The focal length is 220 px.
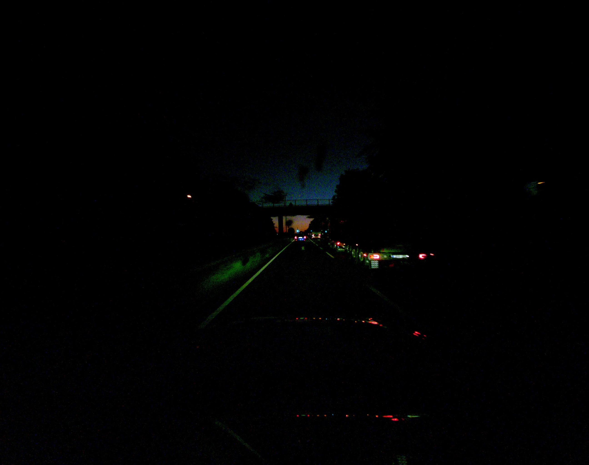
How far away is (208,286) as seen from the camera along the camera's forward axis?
504 cm

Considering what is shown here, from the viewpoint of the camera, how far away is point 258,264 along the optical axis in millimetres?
10136

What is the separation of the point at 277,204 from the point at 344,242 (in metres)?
24.5

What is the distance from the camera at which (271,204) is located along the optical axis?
35.9 m

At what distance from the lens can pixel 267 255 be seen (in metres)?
13.6

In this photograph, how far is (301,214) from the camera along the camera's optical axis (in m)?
39.7

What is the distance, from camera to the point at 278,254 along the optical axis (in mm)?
14944

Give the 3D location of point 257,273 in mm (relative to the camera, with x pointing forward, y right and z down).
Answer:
(8172, -1522, 1535)

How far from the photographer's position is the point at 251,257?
28.8ft

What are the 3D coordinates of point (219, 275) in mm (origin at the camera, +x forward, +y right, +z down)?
(5829, -2103, 1161)

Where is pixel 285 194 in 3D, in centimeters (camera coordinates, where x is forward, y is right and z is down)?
(5513, -337, -895)

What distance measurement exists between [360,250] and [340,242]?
549cm

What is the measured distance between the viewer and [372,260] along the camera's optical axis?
309 inches

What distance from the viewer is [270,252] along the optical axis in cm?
1500
